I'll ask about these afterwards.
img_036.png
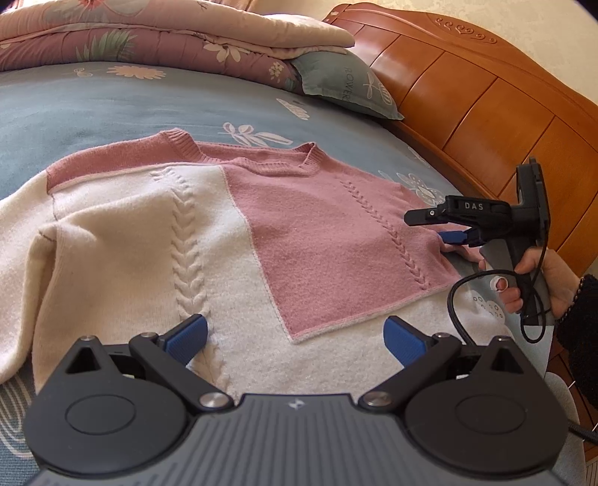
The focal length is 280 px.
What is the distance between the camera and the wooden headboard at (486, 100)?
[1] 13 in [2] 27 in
2
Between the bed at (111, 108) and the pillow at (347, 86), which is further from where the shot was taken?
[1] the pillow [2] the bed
1
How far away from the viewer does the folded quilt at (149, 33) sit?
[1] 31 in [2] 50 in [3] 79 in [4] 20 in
4
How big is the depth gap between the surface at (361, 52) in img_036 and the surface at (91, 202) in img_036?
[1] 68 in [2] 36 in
2
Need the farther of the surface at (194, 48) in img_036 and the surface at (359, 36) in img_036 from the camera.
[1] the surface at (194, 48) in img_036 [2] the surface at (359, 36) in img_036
2
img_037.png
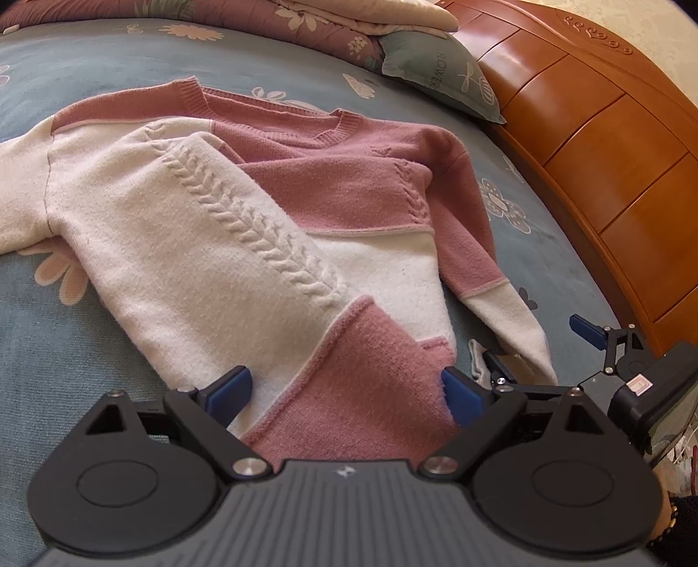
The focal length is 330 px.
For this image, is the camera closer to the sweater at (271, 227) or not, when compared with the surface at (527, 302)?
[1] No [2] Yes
2
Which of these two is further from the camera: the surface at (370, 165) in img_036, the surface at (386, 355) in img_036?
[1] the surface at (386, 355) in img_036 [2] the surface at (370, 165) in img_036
2
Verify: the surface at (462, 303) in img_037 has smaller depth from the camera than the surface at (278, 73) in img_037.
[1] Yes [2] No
1
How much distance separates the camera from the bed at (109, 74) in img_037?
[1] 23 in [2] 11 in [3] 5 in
2
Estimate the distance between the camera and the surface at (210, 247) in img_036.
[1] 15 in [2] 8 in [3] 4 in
2
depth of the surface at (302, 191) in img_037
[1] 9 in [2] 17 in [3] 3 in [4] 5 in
1
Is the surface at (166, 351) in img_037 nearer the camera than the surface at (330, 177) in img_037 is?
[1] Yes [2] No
1
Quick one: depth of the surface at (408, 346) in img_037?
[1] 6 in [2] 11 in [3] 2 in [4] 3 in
1
